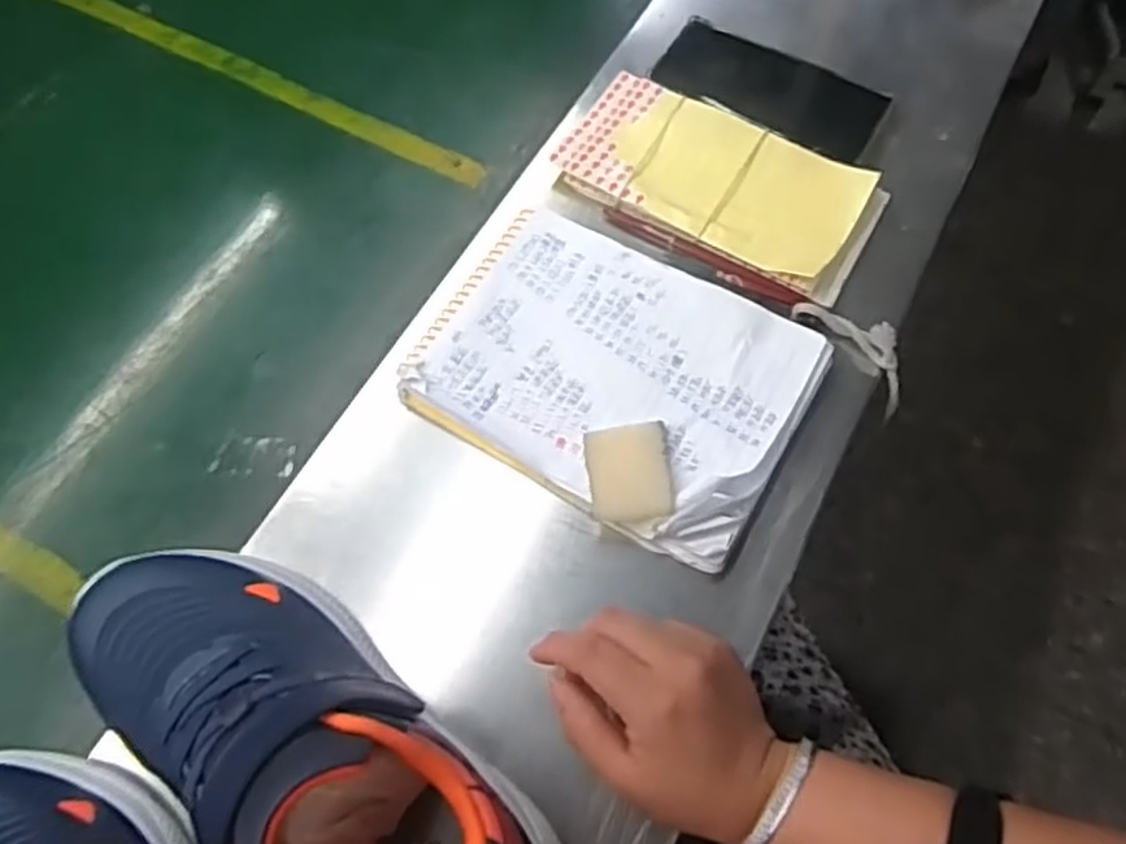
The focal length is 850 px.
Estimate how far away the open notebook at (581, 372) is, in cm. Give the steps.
Endpoints: (449, 300), (776, 468)
Actual span: about 21.2 cm
Span in the image = sqrt((776 - 449)^2 + (468 - 300)^2) = 368 px
Distance = focal length * actual span / span in the image = 850 * 21.2 / 368 = 49.0 cm
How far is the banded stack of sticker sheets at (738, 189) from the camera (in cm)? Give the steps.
Endpoints: (571, 126), (862, 249)
Actual span: about 20.8 cm
Span in the image = sqrt((862 - 571)^2 + (249 - 126)^2) = 316 px
Distance = focal length * actual span / span in the image = 850 * 20.8 / 316 = 55.9 cm
